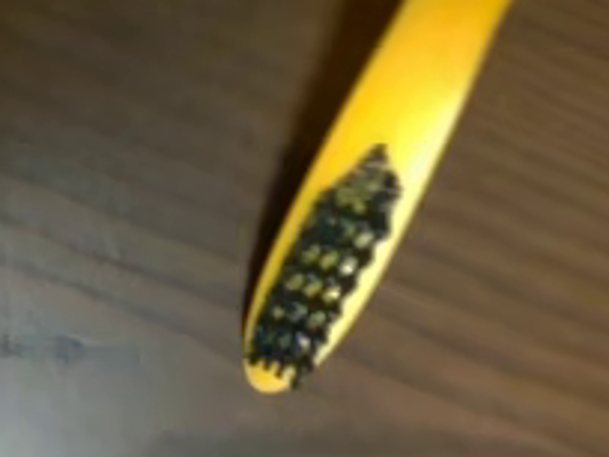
camera distance: the spot at column 291, row 100 less than the spot at column 425, row 434? Format: JSON Answer: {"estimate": true}
Let me check the distance from the spot at column 473, row 374 to the spot at column 28, row 76. Use cm. Format: JSON Answer: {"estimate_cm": 10.8}
Which is farther out, the spot at column 28, row 76 or the spot at column 550, row 312? Format: JSON Answer: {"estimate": "spot at column 550, row 312"}
